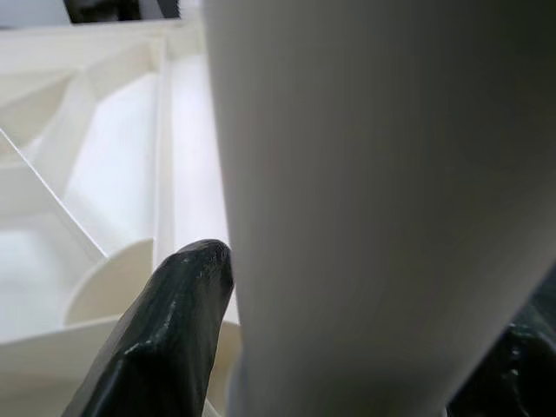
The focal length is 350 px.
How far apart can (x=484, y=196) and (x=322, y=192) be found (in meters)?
0.023

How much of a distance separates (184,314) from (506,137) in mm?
57

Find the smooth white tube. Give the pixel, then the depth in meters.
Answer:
(382, 199), 0.050 meters

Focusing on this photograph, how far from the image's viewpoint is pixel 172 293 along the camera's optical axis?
66mm

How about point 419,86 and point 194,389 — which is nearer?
point 419,86

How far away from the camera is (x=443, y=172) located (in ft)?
0.156

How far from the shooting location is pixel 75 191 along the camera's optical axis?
0.227 m

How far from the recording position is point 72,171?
9.64 inches

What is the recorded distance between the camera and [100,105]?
1.104 ft

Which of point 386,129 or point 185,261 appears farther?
point 185,261

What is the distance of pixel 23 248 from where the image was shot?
0.191 meters

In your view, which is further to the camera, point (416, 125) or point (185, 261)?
point (185, 261)

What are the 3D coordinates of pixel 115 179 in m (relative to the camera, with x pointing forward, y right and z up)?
(0.241, -0.109, 0.014)

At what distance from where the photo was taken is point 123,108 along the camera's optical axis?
1.094ft

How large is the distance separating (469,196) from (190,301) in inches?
1.99

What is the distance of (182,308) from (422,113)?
0.166 ft

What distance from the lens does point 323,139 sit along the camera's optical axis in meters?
0.049

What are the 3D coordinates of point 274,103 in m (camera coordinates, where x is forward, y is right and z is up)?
(0.052, 0.000, 0.014)
